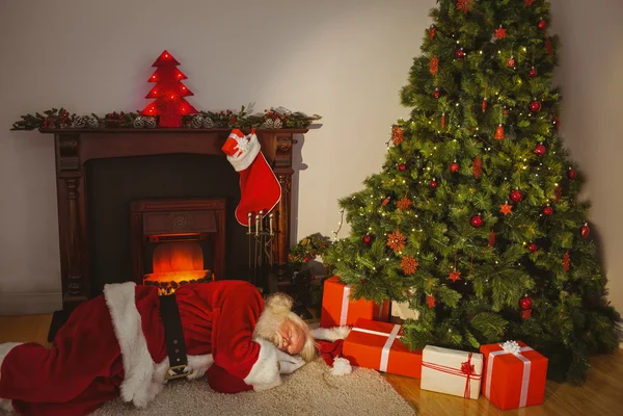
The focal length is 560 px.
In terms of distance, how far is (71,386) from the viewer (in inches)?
90.7

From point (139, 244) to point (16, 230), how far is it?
0.78 metres

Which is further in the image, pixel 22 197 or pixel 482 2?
pixel 22 197

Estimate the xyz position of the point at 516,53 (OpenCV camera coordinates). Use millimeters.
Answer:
(1045, -786, 2836)

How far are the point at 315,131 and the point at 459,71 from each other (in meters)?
1.31

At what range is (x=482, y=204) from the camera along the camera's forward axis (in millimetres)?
2826

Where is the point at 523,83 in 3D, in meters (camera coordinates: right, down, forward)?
(1.10, -0.64, 2.87)

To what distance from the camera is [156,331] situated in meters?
2.54

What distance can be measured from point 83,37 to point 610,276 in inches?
139

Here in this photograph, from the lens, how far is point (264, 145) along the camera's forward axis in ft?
12.1

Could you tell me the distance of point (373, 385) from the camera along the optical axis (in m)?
2.75

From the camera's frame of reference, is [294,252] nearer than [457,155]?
No

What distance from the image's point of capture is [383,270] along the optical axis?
123 inches

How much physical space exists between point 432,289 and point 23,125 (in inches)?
98.2

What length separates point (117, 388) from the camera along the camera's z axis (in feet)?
8.38

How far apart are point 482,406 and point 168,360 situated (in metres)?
1.49

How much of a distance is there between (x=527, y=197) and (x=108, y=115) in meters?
2.43

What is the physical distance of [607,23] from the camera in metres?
3.27

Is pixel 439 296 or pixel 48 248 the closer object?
pixel 439 296

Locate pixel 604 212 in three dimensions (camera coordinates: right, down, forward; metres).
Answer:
(1.77, 0.03, 3.36)

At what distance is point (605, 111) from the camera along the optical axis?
333 cm
